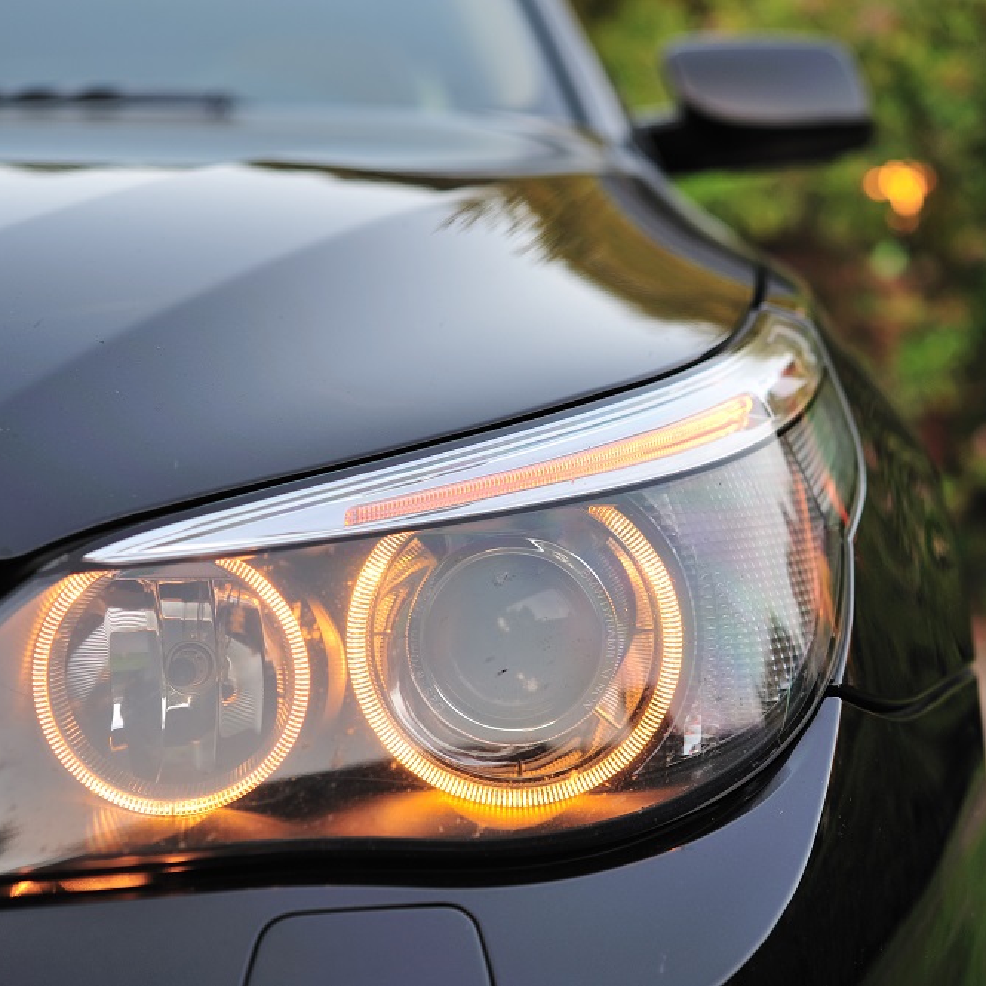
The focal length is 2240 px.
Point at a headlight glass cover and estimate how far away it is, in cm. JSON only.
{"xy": [398, 651], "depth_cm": 96.2}
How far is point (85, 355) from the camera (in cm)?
99.8
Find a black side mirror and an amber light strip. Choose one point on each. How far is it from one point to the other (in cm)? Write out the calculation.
Black side mirror: pixel (759, 103), depth ≈ 200.7 cm
Amber light strip: pixel (570, 466), depth ≈ 98.5 cm
Difference across the image ≈ 40.1 cm
Depth difference = 200.7 - 98.5 = 102.2 cm
Distance = sqrt(difference across the image^2 + depth difference^2) = sqrt(40.1^2 + 102.2^2) = 109.8 cm
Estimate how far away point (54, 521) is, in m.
0.93
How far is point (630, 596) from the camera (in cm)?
97.9
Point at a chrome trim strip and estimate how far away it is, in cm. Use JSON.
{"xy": [513, 451], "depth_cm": 98.5}
